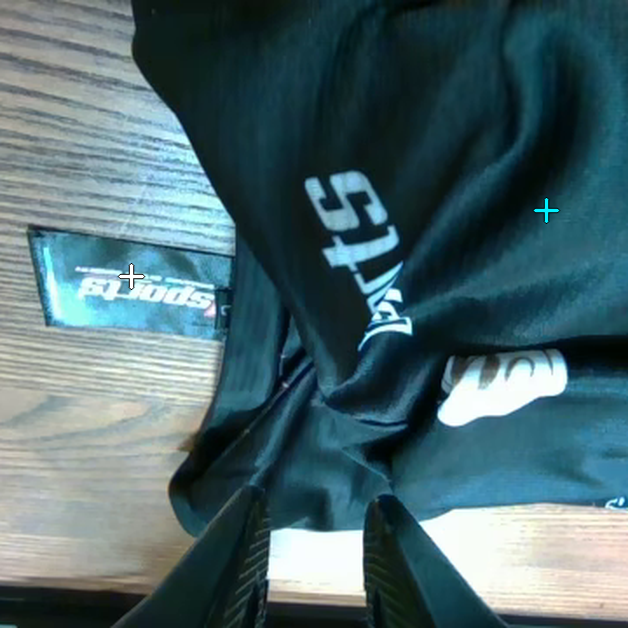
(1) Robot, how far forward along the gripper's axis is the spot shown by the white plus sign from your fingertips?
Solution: ~54 mm
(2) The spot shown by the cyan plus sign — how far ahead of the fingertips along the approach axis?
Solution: ~17 mm
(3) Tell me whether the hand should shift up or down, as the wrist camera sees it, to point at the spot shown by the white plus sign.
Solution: up
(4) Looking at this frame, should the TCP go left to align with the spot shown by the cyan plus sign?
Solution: no
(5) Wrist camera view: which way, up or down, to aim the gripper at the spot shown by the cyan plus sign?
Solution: up
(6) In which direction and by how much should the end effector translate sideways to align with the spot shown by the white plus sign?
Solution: left by 44 mm
